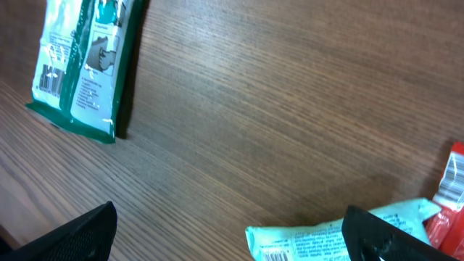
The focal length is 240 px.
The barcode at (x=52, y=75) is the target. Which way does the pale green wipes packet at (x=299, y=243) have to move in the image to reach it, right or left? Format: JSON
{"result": "left"}
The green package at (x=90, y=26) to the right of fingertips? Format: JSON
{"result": false}
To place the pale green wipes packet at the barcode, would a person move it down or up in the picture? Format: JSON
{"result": "up"}
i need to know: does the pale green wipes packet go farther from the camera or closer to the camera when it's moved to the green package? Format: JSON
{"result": "farther"}
